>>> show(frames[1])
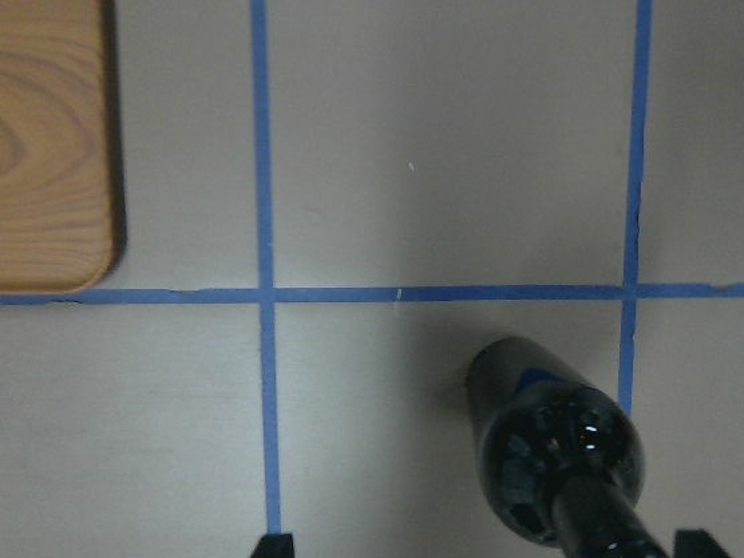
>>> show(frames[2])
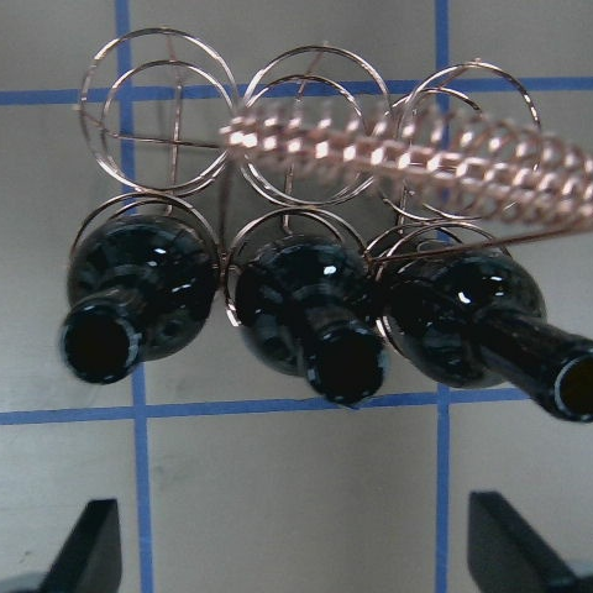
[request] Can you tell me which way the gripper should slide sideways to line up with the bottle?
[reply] Left.
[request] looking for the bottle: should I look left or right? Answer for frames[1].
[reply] Right.
